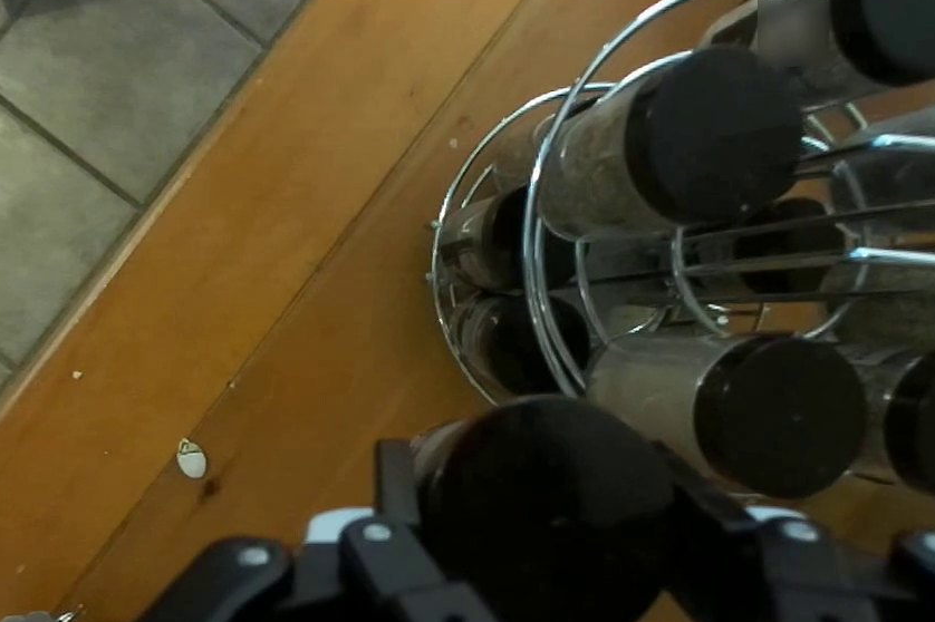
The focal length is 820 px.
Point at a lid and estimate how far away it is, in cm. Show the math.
Position in the image: (550, 542)
Endpoints: (464, 422), (651, 606)
Size in the image = √((651 − 464)² + (606 − 422)²) = 262 px
Real size ≈ 4.5 cm
Depth = focal length × real size / size in the image = 820 × 4.5 / 262 = 14.1 cm
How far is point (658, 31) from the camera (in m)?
0.442
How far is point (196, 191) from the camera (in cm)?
41.4
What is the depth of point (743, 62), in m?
0.212
